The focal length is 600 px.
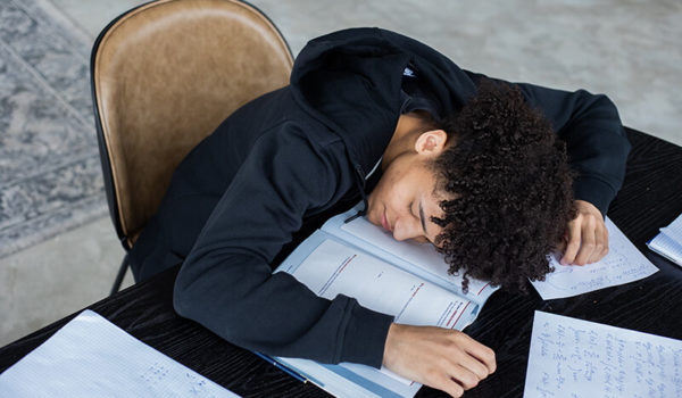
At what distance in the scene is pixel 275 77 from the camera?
1368 millimetres

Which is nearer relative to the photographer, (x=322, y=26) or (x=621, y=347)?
(x=621, y=347)

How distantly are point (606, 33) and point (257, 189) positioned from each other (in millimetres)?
3438

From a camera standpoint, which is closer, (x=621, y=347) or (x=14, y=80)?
(x=621, y=347)

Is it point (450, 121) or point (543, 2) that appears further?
point (543, 2)

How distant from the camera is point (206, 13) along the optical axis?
48.4 inches

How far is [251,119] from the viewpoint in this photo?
1094 millimetres

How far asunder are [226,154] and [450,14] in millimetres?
2936

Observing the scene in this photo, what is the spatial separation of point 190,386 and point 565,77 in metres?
2.89

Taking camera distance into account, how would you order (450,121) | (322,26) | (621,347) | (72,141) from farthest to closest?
(322,26) > (72,141) > (450,121) > (621,347)

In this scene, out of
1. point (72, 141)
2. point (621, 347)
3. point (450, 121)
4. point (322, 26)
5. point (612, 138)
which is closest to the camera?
point (621, 347)

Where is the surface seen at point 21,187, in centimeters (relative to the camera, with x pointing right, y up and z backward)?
(-112, 4, -210)

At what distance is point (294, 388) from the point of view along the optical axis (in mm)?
750

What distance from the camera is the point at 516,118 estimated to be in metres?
0.90

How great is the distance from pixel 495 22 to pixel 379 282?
316cm

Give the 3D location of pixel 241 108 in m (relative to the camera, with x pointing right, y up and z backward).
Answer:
(-0.19, 0.18, -1.17)

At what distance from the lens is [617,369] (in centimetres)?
82

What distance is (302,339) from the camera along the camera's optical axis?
0.77m

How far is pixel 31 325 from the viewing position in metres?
1.68

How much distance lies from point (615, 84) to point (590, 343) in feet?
8.65

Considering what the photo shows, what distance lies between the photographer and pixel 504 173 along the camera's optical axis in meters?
0.84

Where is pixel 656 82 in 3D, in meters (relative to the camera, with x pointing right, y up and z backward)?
(1.66, 0.61, -3.17)

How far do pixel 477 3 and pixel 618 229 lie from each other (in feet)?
10.3
